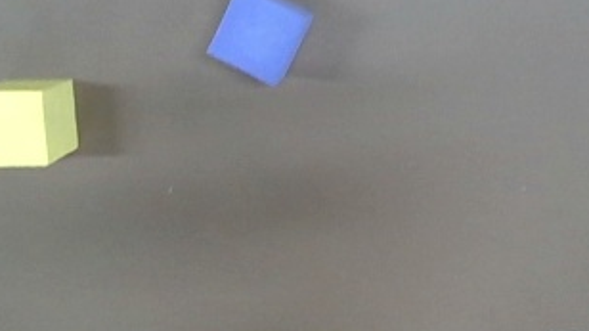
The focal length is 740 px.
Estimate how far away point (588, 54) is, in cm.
62.6
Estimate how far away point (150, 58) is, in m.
0.641
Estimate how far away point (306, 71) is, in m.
0.638
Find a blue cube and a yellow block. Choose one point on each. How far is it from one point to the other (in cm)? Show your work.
Blue cube: at (261, 33), depth ≈ 57.1 cm
Yellow block: at (21, 119), depth ≈ 58.9 cm
Offset across the image ≈ 20.6 cm
Depth offset = 58.9 - 57.1 = 1.8 cm
Straight-line distance = √(offset across the image² + depth offset²) = √(20.6² + 1.8²) = 20.7 cm
